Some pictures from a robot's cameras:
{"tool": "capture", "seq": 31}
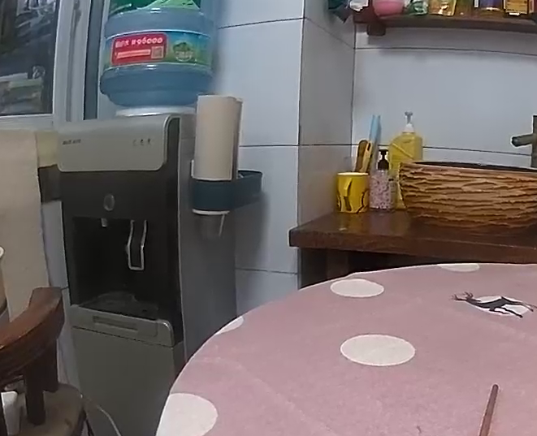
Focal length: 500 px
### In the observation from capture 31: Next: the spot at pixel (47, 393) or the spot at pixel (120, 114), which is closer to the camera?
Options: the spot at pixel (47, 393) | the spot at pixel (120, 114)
the spot at pixel (47, 393)

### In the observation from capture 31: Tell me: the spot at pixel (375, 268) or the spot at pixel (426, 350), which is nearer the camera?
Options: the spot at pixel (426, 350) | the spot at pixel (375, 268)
the spot at pixel (426, 350)

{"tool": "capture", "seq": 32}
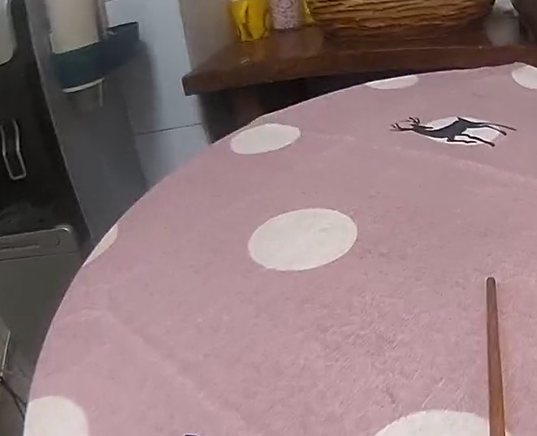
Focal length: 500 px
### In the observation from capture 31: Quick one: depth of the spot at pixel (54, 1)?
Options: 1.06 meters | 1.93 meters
1.06 meters

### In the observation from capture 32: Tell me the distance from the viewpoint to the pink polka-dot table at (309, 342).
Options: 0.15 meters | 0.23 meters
0.23 meters

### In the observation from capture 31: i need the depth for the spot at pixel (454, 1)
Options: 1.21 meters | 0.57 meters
1.21 meters

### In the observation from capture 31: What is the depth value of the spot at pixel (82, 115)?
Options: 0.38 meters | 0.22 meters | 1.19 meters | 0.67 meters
1.19 meters

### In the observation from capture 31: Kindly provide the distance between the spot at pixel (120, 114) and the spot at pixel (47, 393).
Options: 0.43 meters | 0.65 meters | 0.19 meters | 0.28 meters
0.65 meters

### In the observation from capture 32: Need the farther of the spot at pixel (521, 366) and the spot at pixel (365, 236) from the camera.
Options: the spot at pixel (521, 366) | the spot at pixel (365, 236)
the spot at pixel (365, 236)

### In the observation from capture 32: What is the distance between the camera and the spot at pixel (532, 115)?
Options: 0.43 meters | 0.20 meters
0.43 meters

